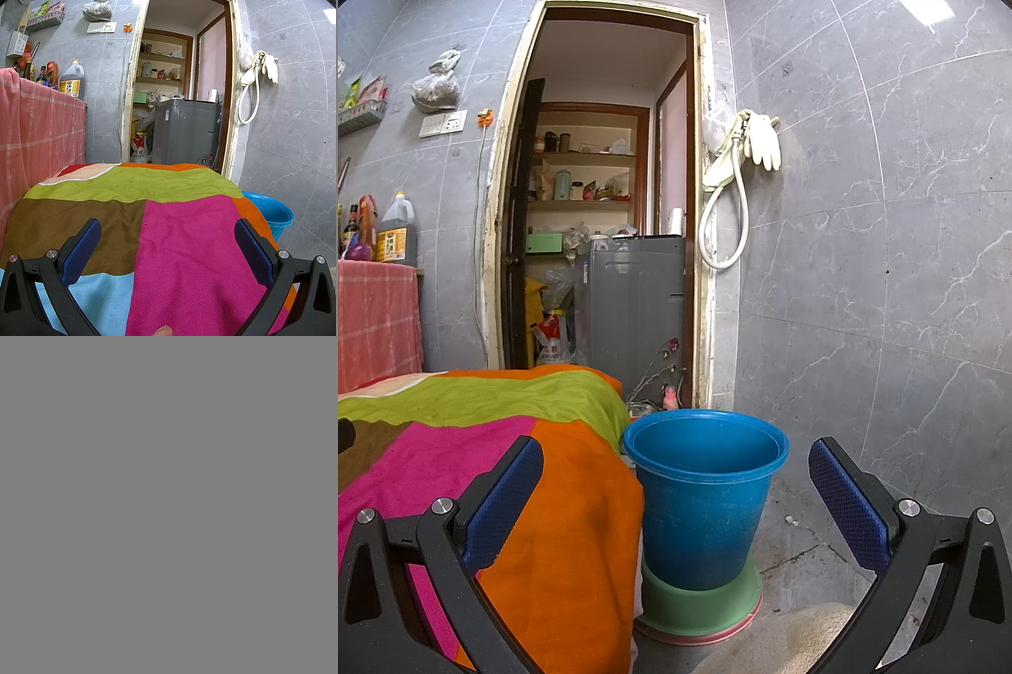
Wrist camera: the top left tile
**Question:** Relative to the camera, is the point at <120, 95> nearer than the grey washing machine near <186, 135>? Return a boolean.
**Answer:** true

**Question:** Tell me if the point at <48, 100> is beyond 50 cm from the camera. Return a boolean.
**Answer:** false

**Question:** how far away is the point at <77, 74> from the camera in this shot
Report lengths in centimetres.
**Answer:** 60.9 cm

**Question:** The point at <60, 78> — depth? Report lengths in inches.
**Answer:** 22.6 in

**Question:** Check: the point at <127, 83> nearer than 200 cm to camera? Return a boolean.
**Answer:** true

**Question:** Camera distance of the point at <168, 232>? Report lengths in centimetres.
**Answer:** 20.5 cm

